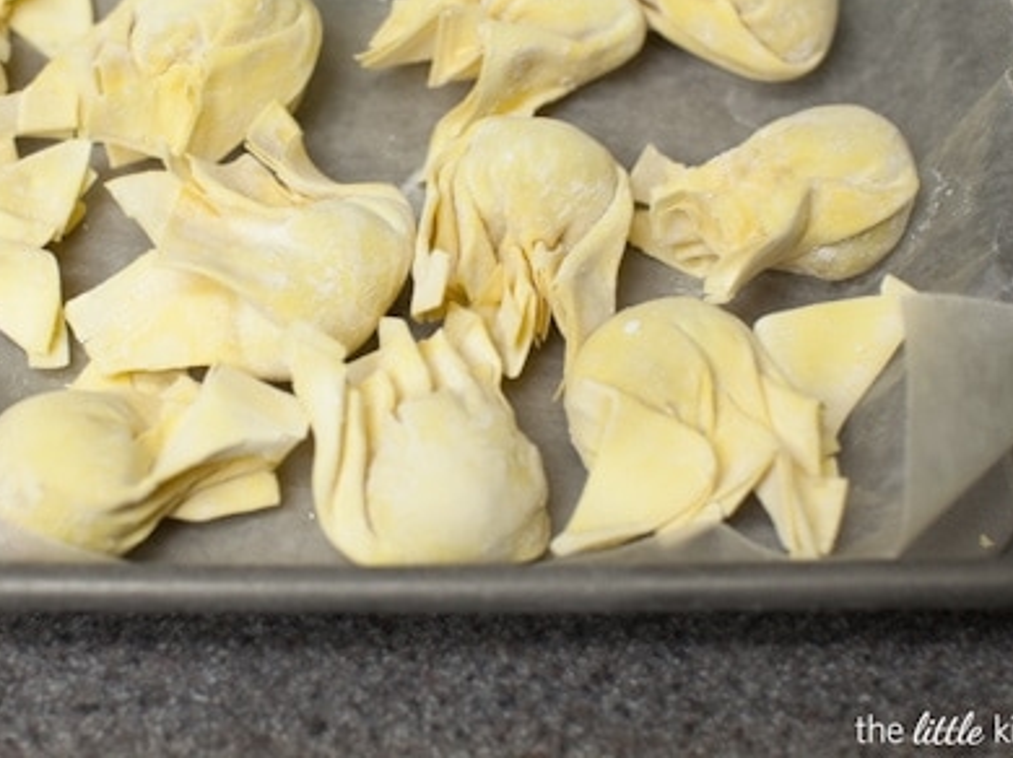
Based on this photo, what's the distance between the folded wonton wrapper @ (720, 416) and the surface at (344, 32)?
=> Around 14 centimeters, point to point.
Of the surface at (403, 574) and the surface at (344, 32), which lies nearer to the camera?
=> The surface at (403, 574) sits closer.
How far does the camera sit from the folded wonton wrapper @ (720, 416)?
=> Its depth is about 55 centimeters.
